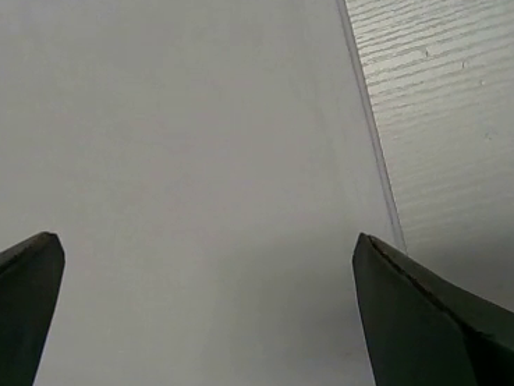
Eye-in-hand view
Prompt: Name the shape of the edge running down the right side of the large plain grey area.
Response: a straight line

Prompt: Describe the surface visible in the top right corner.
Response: pale, wood-grain-like surface

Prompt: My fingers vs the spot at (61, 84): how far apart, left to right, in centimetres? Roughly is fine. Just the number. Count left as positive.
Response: 9

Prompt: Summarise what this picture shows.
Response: Two dark gripper fingers reach in from the bottom corners over a plain greyish sheet or panel, with a pale grained surface visible to its right.

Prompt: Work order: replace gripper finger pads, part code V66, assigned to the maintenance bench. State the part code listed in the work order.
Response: The part code is V66.

